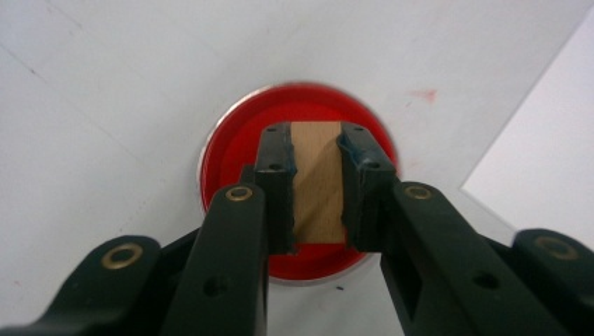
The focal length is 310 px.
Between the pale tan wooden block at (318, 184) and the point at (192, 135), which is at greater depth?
point at (192, 135)
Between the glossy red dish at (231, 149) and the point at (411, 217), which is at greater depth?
glossy red dish at (231, 149)
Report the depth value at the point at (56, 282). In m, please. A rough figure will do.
0.13
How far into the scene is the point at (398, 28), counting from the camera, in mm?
141
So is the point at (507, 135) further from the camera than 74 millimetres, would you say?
Yes.
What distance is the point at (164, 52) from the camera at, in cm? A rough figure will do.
14
